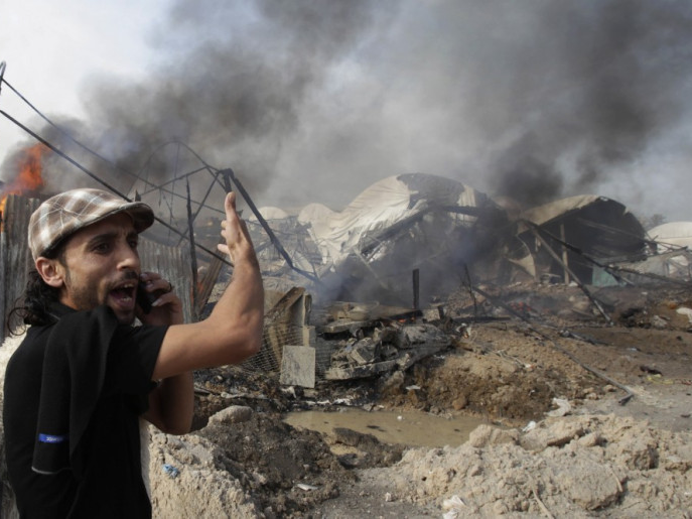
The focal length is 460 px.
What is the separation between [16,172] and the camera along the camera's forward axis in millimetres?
9906

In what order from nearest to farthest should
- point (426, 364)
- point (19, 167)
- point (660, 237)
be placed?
point (426, 364)
point (19, 167)
point (660, 237)

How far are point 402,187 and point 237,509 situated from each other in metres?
14.9

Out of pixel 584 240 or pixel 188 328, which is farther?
pixel 584 240

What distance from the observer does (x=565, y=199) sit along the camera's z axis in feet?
58.1

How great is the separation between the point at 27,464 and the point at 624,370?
8.88m

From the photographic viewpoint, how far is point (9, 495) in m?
1.10

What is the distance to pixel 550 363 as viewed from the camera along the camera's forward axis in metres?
8.08

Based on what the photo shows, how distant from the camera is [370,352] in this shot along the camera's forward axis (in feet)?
24.2

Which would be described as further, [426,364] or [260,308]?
[426,364]

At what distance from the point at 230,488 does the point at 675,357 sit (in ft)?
30.7

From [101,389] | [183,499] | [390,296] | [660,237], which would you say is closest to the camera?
[101,389]

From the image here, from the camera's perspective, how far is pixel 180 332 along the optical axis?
3.14ft

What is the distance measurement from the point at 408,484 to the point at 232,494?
1322mm

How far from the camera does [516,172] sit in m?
18.7

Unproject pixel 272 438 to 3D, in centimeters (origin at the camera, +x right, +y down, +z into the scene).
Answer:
(-68, 165, 426)

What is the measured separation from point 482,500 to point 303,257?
15.6m

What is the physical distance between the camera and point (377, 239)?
15.9 meters

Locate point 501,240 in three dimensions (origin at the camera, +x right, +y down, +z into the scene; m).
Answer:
(5.96, -0.74, 17.87)

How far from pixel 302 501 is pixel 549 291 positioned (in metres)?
13.4

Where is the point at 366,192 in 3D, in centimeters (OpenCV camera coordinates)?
(79, -261, 1814)

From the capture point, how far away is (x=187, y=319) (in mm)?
6912

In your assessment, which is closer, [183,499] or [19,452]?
[19,452]
